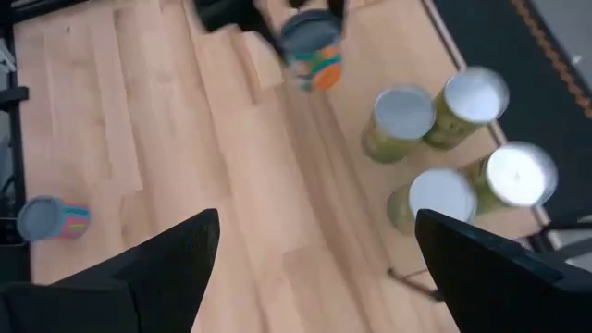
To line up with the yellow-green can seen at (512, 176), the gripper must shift right.
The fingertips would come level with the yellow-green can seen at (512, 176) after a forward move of 20 cm.
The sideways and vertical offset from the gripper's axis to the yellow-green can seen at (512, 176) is 22 cm right and 6 cm down.
